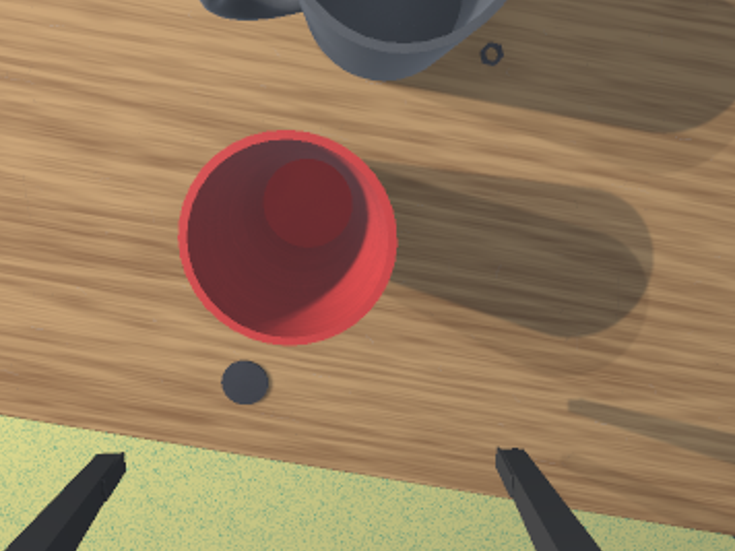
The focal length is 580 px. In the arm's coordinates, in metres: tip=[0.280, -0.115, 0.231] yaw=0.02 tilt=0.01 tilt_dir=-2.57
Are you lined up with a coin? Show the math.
Coin: pixel (244, 382)
Going straight down, the gripper lands at: (327, 307)
Error right in the picture ≈ -0.047 m
Error up in the picture ≈ -0.042 m
Picture right, in the arm's axes = (cos(yaw), sin(yaw)) = (cos(0.02), sin(0.02)) = (1.000, 0.020)
Picture up, in the arm's axes = (-sin(yaw), cos(yaw)) = (-0.020, 1.000)
Move = error right · picture right + error up · picture up = -0.047 · (1.000, 0.020) + (-0.042) · (-0.020, 1.000) = (-0.046, -0.043) m
New position = tip + move = (0.280, -0.115) + (-0.046, -0.043) = (0.234, -0.158) m
Distance to move = √((-0.046)² + (-0.043)²) = 0.063 m
Lined up (within 0.02 m)? 0.063 ≥ 0.02, so no
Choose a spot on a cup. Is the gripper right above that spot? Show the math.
Cup: pixel (288, 238)
Going straight down, the gripper lands at: (327, 307)
Error right in the picture ≈ -0.019 m
Error up in the picture ≈ 0.038 m
Picture right, in the arm's axes = (cos(yaw), sin(yaw)) = (cos(0.02), sin(0.02)) = (1.000, 0.020)
Picture up, in the arm's axes = (-sin(yaw), cos(yaw)) = (-0.020, 1.000)
Move = error right · picture right + error up · picture up = -0.019 · (1.000, 0.020) + 0.038 · (-0.020, 1.000) = (-0.020, 0.038) m
New position = tip + move = (0.280, -0.115) + (-0.020, 0.038) = (0.260, -0.077) m
Distance to move = √((-0.020)² + 0.038²) = 0.043 m
Lined up (within 0.02 m)? 0.043 ≥ 0.02, so no
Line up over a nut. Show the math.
Nut: pixel (496, 48)
Going straight down, the gripper lands at: (327, 307)
Error right in the picture ≈ 0.085 m
Error up in the picture ≈ 0.129 m
Picture right, in the arm's axes = (cos(yaw), sin(yaw)) = (cos(0.02), sin(0.02)) = (1.000, 0.020)
Picture up, in the arm's axes = (-sin(yaw), cos(yaw)) = (-0.020, 1.000)
Move = error right · picture right + error up · picture up = 0.085 · (1.000, 0.020) + 0.129 · (-0.020, 1.000) = (0.082, 0.131) m
New position = tip + move = (0.280, -0.115) + (0.082, 0.131) = (0.362, 0.016) m
Distance to move = √(0.082² + 0.131²) = 0.155 m
Lined up to begin with (within 0.02 m)? 0.155 ≥ 0.02, so no
